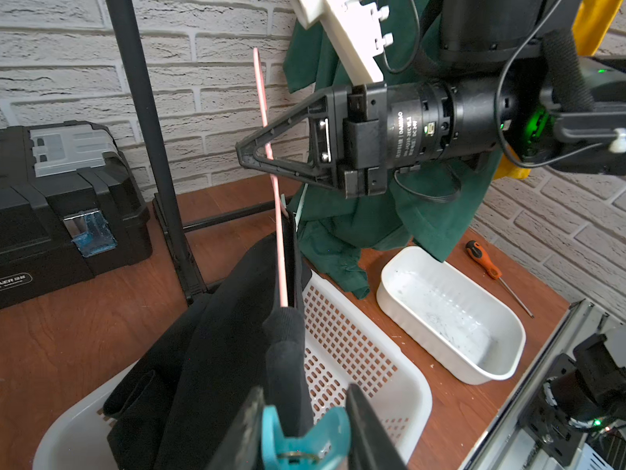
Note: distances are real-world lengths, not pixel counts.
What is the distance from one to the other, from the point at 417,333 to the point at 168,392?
393 mm

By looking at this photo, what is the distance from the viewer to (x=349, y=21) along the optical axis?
0.618ft

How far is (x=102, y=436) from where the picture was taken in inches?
11.06

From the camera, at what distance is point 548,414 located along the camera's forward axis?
43.4 cm

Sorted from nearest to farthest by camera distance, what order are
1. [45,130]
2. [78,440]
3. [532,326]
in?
[78,440] → [45,130] → [532,326]

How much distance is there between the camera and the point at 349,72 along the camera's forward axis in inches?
8.07

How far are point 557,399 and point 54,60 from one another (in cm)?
96.6

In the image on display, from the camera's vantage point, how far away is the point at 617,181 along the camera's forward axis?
56.6cm

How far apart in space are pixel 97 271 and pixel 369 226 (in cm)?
47.3

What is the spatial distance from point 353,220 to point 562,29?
310mm

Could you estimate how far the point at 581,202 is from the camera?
61.5 centimetres

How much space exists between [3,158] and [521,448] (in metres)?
0.851

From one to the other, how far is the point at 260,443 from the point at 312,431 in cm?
1.5

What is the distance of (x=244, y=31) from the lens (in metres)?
0.559

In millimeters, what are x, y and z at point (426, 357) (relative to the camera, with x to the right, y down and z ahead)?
(202, 205, 473)

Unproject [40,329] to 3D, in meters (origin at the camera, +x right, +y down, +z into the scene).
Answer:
(-0.420, 0.136, 0.394)

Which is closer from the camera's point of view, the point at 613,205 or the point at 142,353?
the point at 142,353

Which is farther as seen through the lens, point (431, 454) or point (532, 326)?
point (532, 326)

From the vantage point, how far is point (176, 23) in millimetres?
485

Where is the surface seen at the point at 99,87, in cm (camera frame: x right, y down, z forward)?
(-38.1, -24.6, 47.1)

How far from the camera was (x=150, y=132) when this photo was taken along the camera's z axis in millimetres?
319

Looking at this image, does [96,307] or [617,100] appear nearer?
[617,100]

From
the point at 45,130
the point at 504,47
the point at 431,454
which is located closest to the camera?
the point at 504,47
